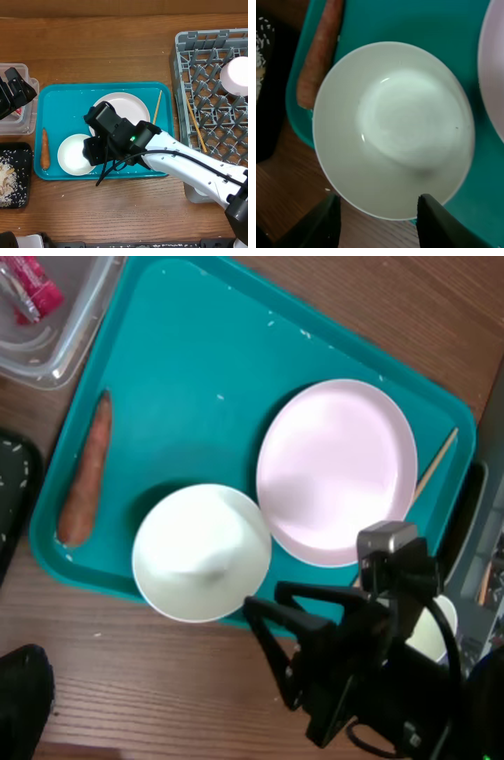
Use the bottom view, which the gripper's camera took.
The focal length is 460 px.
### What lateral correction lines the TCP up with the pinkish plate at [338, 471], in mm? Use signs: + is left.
-69

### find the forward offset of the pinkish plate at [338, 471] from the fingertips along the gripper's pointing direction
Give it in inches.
14.4

